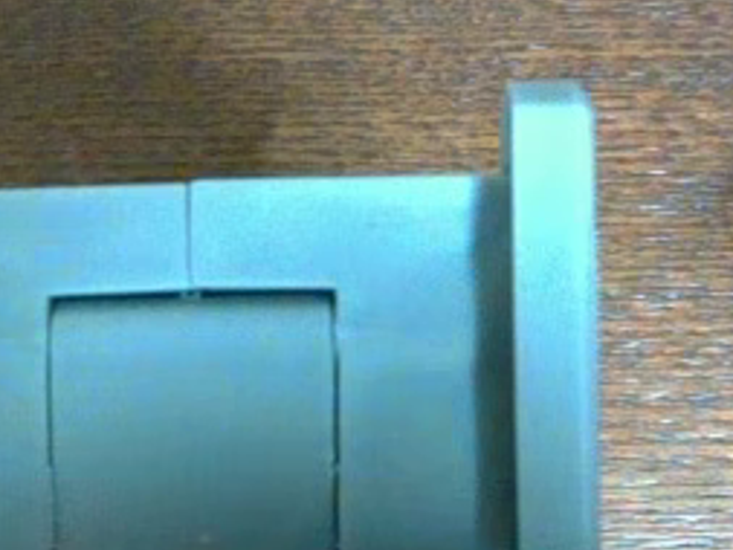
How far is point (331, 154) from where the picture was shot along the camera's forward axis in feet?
0.40

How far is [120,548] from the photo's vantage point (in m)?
0.07

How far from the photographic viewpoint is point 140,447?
0.07m

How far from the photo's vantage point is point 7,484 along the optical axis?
0.07 meters

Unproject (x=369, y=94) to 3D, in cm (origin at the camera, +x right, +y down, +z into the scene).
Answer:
(0.0, -2.3, 12.1)

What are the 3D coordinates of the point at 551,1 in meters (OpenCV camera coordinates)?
(0.022, -0.034, 0.123)

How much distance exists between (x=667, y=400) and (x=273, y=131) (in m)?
0.06

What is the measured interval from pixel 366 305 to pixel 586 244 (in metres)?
0.02

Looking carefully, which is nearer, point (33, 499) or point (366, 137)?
point (33, 499)

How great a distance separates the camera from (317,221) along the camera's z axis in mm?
73

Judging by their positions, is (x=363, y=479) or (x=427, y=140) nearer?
(x=363, y=479)

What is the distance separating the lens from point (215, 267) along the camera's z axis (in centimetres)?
7.1

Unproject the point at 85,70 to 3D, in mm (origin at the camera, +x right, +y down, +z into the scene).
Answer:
(-36, -27, 118)

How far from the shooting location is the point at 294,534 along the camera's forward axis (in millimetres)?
72

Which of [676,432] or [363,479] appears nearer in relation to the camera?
[363,479]

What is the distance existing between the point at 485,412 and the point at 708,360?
5.9cm

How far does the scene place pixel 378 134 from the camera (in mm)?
121

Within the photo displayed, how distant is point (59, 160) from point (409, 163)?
0.147ft

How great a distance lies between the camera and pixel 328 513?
0.07 meters

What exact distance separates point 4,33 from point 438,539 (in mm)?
86
